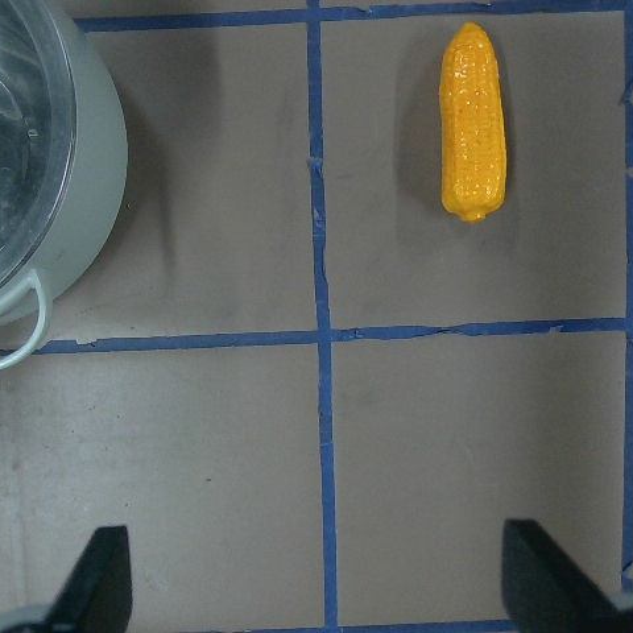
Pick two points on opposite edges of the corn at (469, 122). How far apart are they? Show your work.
Physical size ≈ 4.3 cm
Opposite edges: (441, 123), (505, 122)
Size in pixels = sqrt((505 - 441)^2 + (123 - 122)^2) = 64 px
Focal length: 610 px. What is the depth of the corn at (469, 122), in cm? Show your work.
Distance = focal length * physical size / size in pixels = 610 * 4.3 / 64 = 41.0 cm
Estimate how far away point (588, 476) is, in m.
0.476
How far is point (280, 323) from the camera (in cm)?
46.6
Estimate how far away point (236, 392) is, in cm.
47.0
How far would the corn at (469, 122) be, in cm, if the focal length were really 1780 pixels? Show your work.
Distance = focal length * physical size / size in pixels = 1780 * 4.3 / 64 = 119.6 cm
